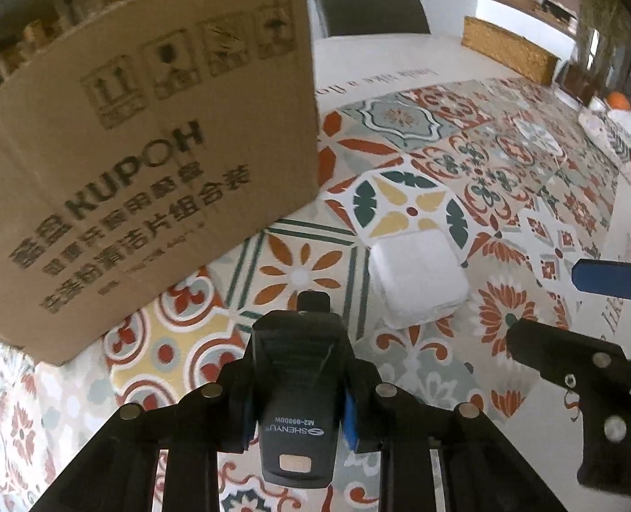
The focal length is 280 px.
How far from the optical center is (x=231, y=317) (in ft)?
0.483

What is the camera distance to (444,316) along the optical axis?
0.452 feet

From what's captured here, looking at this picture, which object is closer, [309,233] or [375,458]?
[375,458]

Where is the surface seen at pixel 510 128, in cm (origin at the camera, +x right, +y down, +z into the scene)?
(24.4, -16.0, 25.6)

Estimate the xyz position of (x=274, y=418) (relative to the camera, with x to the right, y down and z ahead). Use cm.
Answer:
(-1.3, 5.4, 8.1)

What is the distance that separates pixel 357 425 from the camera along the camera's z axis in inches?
2.71

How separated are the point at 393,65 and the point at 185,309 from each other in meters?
0.436

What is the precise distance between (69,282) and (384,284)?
0.513 feet

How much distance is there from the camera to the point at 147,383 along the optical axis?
0.125 meters

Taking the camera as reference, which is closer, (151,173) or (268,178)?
(151,173)

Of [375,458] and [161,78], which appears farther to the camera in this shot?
[375,458]

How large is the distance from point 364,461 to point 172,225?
5.85 inches

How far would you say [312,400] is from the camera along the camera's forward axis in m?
0.079

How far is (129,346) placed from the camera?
13.7cm

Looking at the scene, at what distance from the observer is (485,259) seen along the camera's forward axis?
0.160 metres

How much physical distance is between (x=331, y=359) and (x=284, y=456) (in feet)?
0.148

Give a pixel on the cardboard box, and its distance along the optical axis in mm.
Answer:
(129, 178), 91 mm

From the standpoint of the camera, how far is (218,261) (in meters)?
0.167
